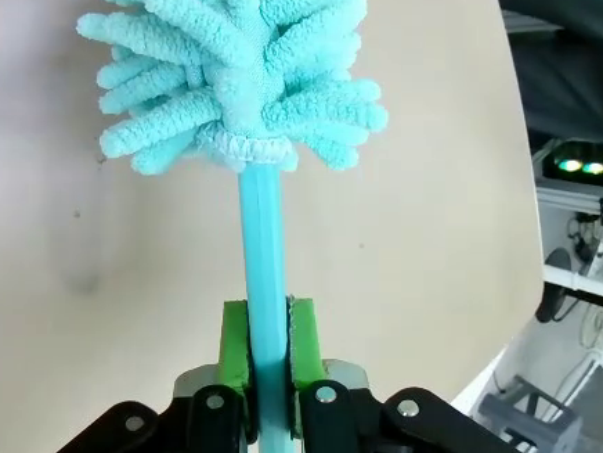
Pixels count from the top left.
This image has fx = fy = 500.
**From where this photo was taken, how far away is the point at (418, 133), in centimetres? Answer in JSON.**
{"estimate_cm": 30.0}

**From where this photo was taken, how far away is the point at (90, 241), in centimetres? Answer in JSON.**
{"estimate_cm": 20.4}

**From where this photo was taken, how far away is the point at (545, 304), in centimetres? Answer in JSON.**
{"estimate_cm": 223.5}

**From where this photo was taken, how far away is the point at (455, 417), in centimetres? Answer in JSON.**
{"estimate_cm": 10.0}

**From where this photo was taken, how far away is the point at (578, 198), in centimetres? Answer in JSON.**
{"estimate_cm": 136.1}

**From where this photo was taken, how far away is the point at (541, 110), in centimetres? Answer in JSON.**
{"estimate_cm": 81.6}

